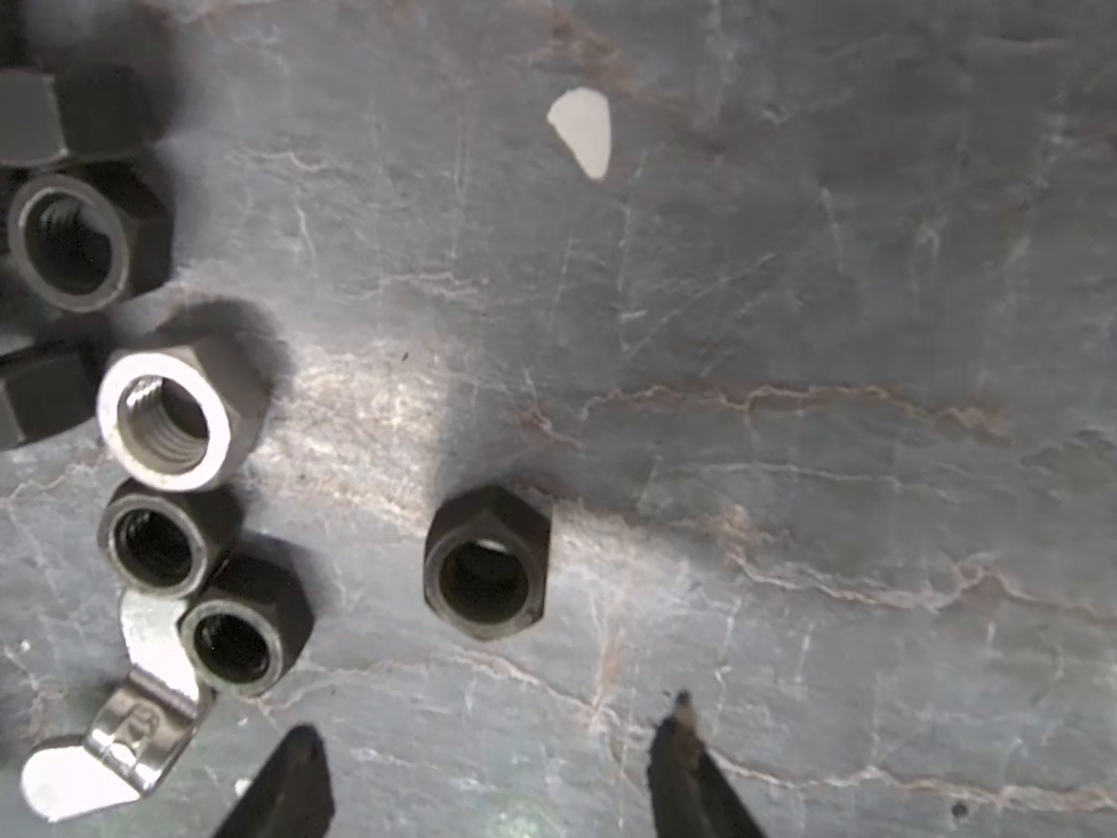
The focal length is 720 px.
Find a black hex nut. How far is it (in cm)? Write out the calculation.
Pixel: (16, 399)
Edge pixels: (5, 355), (34, 442)
Apparent size = sqrt((34 - 5)^2 + (442 - 355)^2) = 92 px
Physical size: about 1.4 cm
Distance from the camera = focal length * physical size / apparent size = 720 * 1.4 / 92 = 11.0 cm
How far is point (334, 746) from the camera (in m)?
0.15
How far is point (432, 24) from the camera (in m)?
0.11
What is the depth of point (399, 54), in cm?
10.7
